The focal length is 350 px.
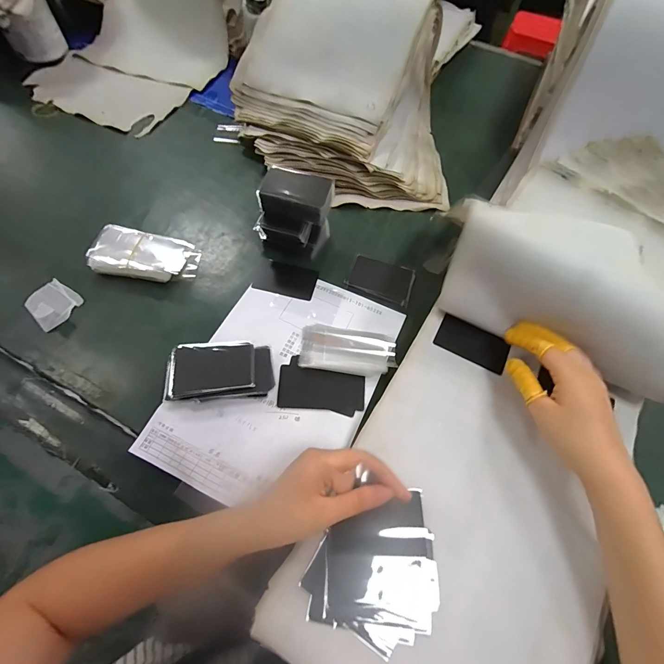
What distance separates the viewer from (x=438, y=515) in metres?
0.326

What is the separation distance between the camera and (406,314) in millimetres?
470

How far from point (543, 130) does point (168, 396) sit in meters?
0.662

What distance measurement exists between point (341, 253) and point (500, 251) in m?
0.231

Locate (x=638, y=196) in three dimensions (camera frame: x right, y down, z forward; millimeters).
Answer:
(445, -197, 505)

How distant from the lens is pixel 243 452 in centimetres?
37.3

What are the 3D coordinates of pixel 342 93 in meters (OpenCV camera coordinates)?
(0.017, -0.383, 0.559)

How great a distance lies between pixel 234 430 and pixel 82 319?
247 mm

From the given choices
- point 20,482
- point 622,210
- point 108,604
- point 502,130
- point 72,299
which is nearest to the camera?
point 108,604

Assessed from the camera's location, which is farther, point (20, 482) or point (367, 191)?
point (20, 482)

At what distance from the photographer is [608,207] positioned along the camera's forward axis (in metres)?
0.489

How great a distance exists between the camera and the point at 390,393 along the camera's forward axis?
0.383 metres

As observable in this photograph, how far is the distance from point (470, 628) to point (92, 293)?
0.544 meters

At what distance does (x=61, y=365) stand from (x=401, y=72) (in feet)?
2.094

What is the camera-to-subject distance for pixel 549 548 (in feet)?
1.031

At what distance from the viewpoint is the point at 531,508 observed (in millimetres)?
331

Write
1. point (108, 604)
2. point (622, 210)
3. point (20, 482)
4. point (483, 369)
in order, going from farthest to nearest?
point (20, 482), point (622, 210), point (483, 369), point (108, 604)

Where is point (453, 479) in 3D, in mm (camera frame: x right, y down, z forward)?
(121, 147, 346)

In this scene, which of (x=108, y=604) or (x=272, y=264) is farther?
(x=272, y=264)

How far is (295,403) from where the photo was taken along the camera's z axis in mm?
404

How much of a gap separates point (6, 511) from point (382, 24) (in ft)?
4.726

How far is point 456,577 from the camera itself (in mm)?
302
